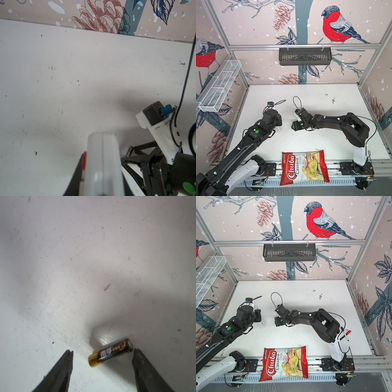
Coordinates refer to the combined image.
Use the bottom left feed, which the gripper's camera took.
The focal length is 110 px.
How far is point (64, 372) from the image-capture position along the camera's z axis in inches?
3.01

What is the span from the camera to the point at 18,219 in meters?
0.156

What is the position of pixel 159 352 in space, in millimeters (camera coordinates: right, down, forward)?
(51, 45, 89)

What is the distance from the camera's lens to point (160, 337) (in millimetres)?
89

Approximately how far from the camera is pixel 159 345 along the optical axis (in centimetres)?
8.9

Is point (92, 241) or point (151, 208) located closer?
point (151, 208)

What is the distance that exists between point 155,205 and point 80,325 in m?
0.124

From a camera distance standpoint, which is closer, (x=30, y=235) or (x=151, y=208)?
(x=151, y=208)

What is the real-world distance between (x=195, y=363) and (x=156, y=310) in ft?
0.147

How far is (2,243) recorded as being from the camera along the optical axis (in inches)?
6.68

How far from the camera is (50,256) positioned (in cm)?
13.2

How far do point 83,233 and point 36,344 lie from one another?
0.448 ft

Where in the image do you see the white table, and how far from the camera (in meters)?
(48, 281), 0.133 meters

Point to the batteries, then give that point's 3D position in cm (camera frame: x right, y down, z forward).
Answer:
[110,352], at (1.2, 5.0, 9.9)

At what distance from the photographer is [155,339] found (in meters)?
0.090

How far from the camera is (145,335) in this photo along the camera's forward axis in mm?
93

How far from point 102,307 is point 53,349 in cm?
7.8

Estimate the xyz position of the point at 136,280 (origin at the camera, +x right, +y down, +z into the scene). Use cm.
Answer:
(3.4, -1.1, 9.5)

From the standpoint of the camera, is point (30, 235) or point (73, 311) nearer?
point (73, 311)
